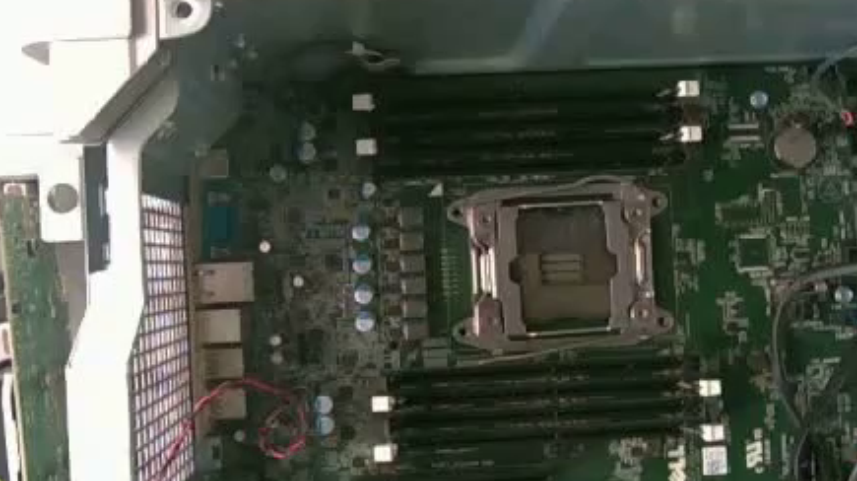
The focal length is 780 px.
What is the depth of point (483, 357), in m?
0.358
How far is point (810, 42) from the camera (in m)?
0.332
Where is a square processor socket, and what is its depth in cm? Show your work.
Position in the image: (560, 253)
Endpoints: (473, 271), (650, 260)
Apparent size = √((650 - 473)² + (271 - 260)²) = 177 px
True size ≈ 8.2 cm
Depth = focal length × true size / apparent size = 780 × 8.2 / 177 = 36.1 cm
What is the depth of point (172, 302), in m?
0.301
